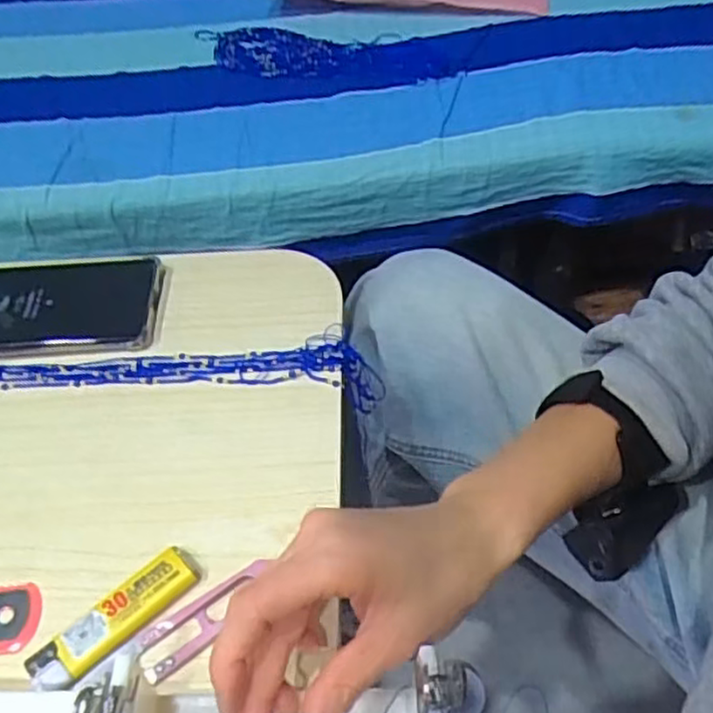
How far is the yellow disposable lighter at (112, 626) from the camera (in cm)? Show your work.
Opposite edges: (33, 685), (192, 557)
True size ≈ 9.6 cm
Size in pixels = √((192 - 33)² + (685 - 557)²) = 204 px
Focal length ≈ 700 px
Depth = focal length × true size / size in pixels = 700 × 9.6 / 204 = 32.9 cm
